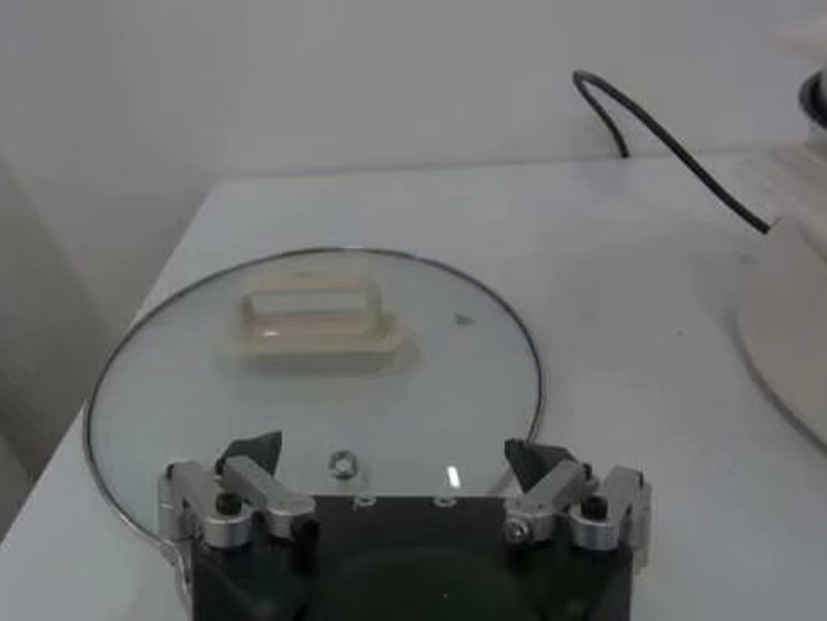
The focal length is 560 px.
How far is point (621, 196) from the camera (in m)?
0.522
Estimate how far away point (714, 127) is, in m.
0.584
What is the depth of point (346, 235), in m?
0.502
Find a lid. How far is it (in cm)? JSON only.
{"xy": [417, 409], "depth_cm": 31.8}
